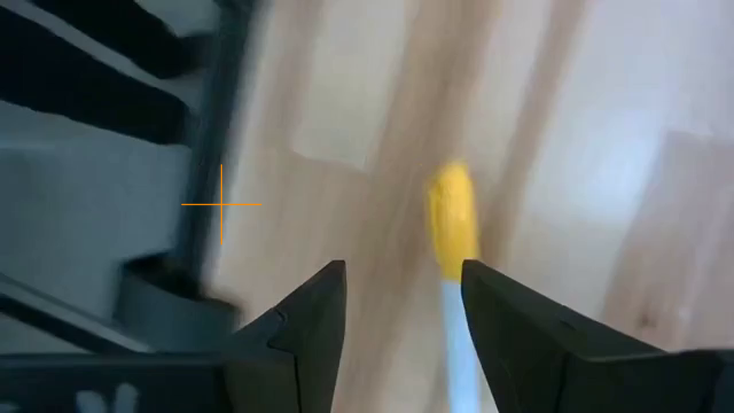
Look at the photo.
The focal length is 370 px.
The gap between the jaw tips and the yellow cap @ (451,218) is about 26 millimetres.
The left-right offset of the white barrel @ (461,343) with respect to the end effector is 22 millimetres right.
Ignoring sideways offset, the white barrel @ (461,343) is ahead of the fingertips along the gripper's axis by 9 millimetres.
